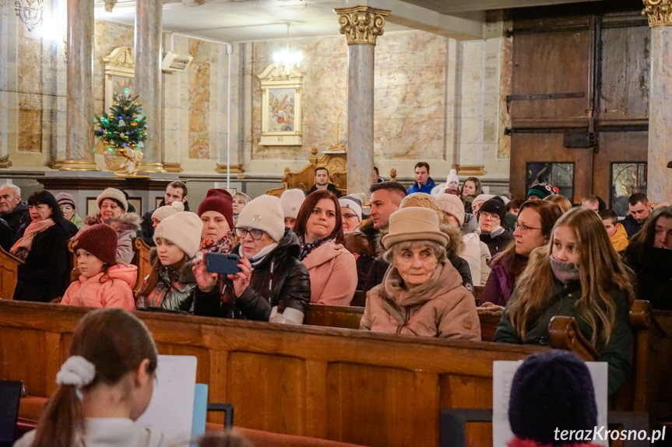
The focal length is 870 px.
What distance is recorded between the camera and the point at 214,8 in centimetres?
1602

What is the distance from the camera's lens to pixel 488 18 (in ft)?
53.6

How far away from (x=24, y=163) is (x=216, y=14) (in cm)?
456

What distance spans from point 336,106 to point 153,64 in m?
5.49

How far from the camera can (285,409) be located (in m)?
3.49

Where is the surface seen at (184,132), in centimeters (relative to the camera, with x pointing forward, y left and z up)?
(1920, 335, 202)

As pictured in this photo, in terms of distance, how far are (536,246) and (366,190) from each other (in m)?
9.06

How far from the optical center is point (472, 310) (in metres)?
3.65

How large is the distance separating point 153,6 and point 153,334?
10993 millimetres

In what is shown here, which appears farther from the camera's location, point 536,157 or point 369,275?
point 536,157

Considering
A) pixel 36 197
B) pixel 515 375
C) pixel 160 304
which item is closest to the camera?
pixel 515 375

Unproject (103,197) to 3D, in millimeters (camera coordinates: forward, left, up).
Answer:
(8562, 2295, 254)

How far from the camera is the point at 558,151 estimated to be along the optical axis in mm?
15977

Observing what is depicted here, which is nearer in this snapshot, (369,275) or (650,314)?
(650,314)

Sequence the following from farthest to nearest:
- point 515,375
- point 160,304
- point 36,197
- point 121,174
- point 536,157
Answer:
point 536,157, point 121,174, point 36,197, point 160,304, point 515,375

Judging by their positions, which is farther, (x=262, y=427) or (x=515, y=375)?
(x=262, y=427)

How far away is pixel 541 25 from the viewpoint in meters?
15.9

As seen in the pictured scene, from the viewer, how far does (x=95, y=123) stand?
53.1ft

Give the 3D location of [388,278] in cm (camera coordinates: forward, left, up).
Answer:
(380, -23, -24)

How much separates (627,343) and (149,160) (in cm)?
1094

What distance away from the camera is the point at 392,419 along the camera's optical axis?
3.30m

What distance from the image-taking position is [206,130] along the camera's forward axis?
19609 mm

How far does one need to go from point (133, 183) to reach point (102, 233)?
8.24 meters
